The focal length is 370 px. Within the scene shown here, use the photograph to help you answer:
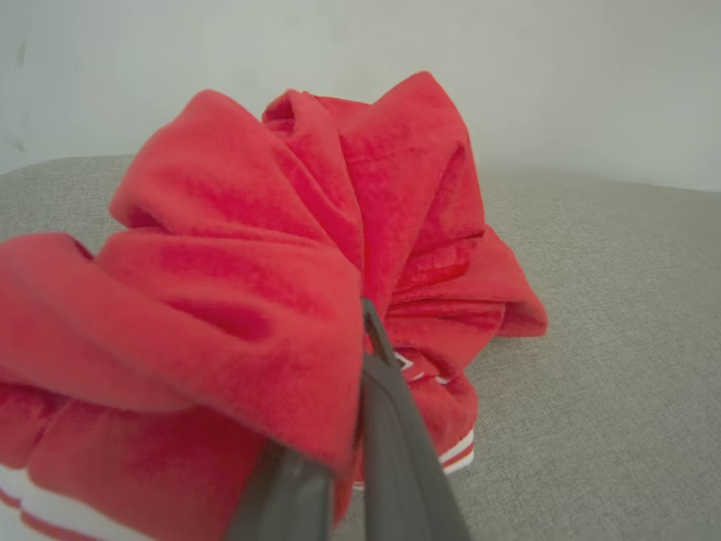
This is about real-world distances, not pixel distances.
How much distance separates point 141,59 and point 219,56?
63mm

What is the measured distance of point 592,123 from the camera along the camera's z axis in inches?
18.02

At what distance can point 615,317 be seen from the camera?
0.220 m

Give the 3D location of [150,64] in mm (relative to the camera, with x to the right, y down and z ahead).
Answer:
(-178, -174, 318)

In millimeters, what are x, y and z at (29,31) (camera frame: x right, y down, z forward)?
(-253, -183, 280)

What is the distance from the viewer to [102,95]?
326 mm

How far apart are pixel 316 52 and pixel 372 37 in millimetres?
52

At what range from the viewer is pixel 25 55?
0.953 feet

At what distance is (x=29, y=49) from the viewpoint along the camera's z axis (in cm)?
28.9

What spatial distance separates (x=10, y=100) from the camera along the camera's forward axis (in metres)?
0.310

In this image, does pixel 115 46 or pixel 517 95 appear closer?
pixel 115 46

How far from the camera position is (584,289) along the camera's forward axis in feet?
0.758

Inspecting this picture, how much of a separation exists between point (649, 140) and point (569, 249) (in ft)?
1.225

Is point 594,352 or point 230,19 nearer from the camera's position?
point 594,352

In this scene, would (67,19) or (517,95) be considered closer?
(67,19)

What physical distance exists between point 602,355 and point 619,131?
1.338 feet

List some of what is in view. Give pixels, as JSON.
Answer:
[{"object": "seat", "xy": [633, 376]}]

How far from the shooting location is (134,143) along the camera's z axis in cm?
36.3
